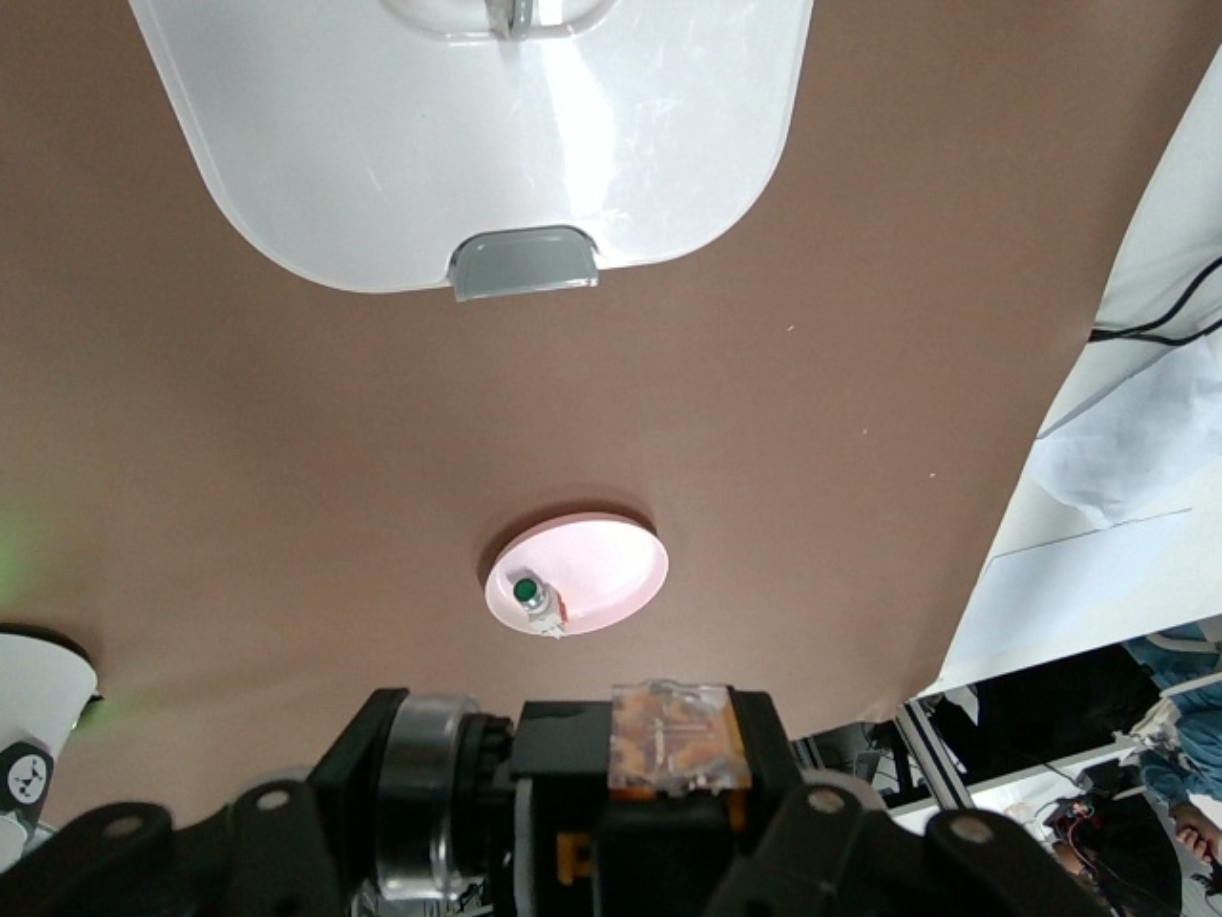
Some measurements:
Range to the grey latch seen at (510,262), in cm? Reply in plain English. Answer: The grey latch seen at (510,262) has a depth from the camera of 32 cm.
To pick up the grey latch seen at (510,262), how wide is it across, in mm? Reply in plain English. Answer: Side to side, the width of the grey latch seen at (510,262) is about 26 mm.
